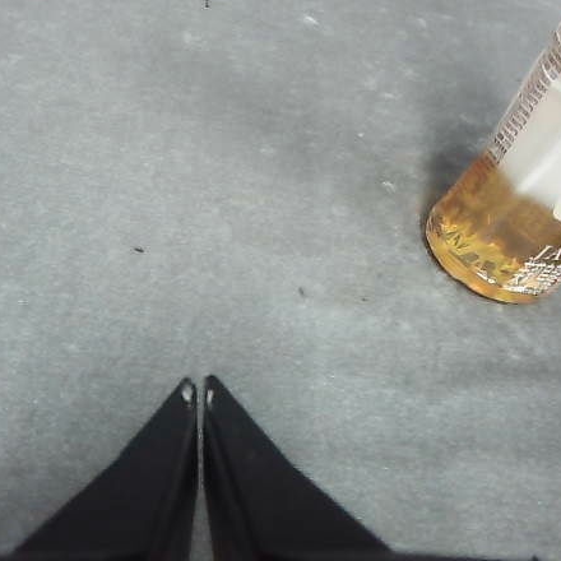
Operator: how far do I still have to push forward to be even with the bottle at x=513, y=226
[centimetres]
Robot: approximately 12.3 cm
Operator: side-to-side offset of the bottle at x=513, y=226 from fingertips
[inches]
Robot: right 5.0 in
